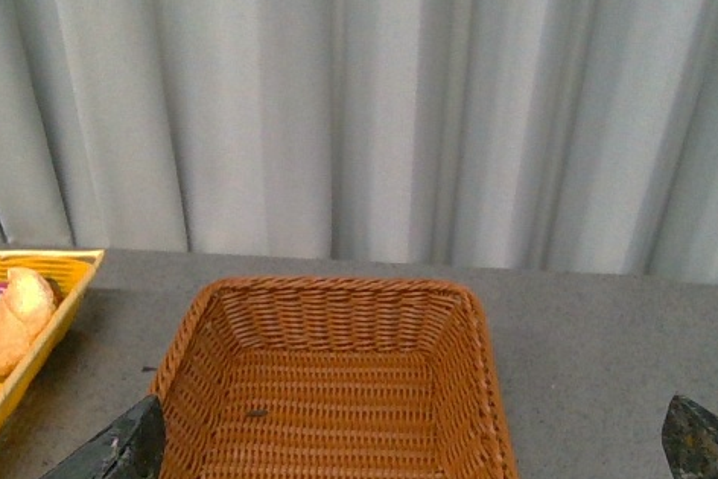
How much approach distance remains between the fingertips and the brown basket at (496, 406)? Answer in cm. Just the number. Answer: 23.2
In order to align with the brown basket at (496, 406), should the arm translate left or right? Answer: right
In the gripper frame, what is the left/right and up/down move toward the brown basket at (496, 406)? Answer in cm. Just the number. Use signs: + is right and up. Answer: 8.8, -21.0
